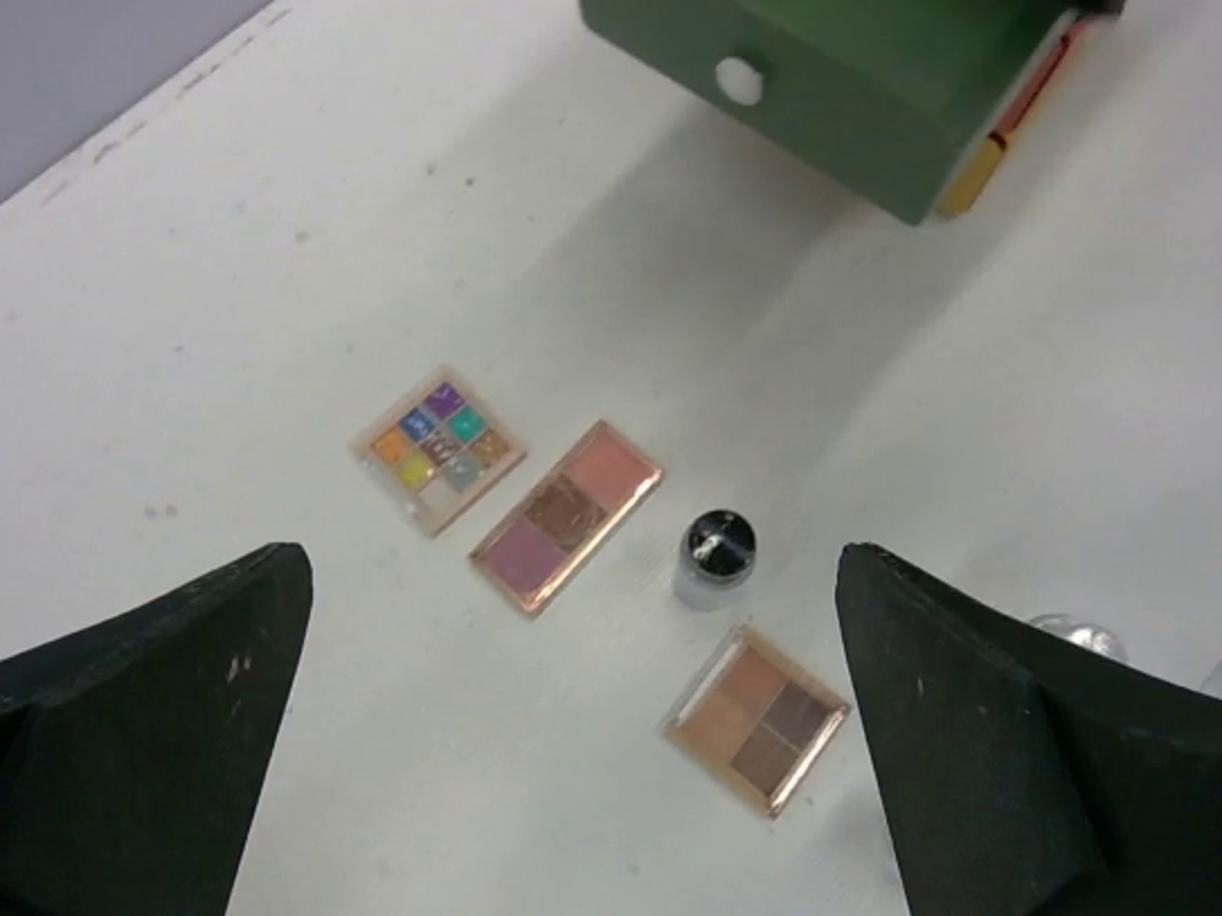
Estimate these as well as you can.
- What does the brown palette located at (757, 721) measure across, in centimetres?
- 6.5 centimetres
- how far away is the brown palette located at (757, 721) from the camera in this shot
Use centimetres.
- 43.3 centimetres
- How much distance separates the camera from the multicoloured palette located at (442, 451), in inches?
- 19.0 inches
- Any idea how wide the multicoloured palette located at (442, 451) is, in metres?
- 0.069 metres
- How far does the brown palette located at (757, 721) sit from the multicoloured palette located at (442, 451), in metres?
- 0.218 metres
